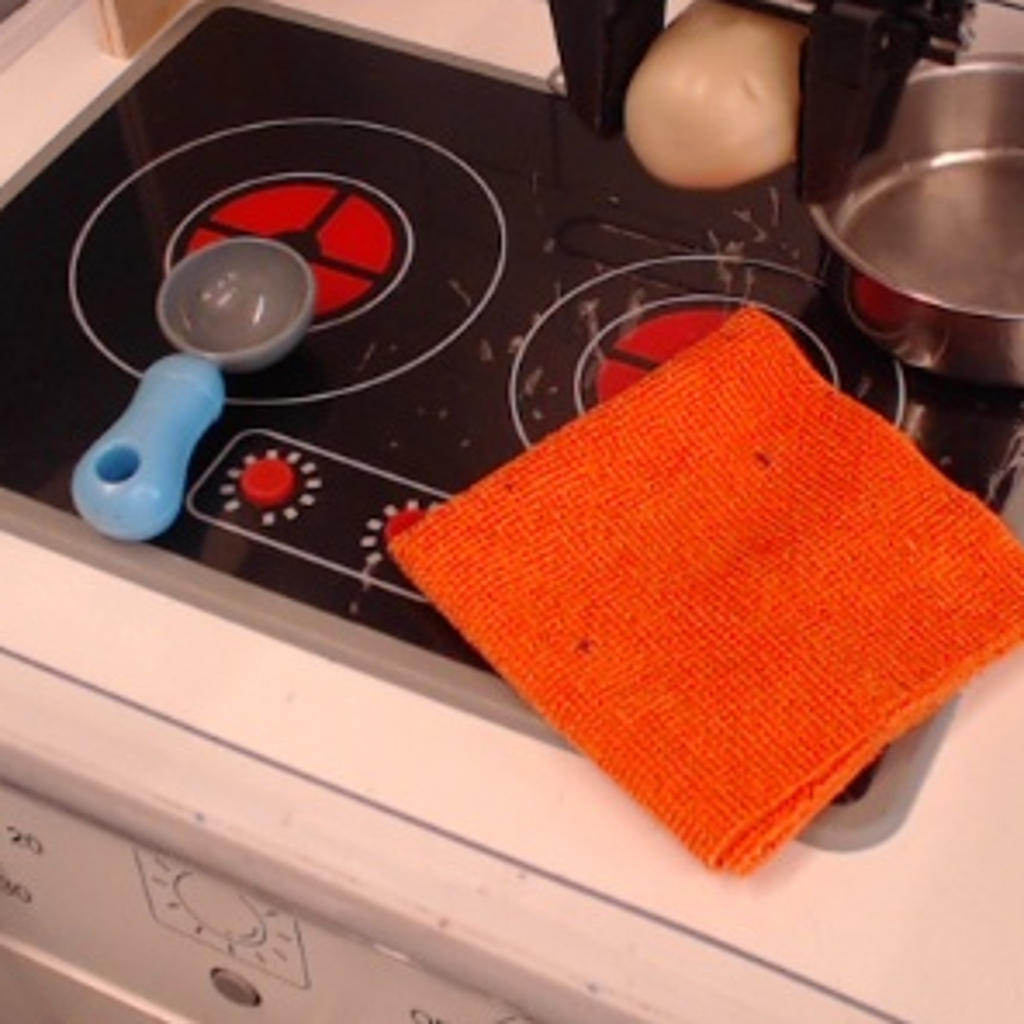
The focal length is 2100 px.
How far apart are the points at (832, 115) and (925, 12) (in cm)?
2.8
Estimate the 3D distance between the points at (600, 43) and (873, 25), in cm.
6.5
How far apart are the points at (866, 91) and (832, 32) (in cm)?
1.4
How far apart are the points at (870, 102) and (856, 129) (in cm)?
0.8
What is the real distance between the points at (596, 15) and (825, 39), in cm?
5.3
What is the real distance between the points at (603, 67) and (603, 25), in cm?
1.1
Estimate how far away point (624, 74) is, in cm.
46.2
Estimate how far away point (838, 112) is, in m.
0.424
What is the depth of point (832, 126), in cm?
42.7
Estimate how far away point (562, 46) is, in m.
0.449
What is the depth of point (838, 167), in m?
0.434
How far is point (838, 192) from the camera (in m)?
0.440
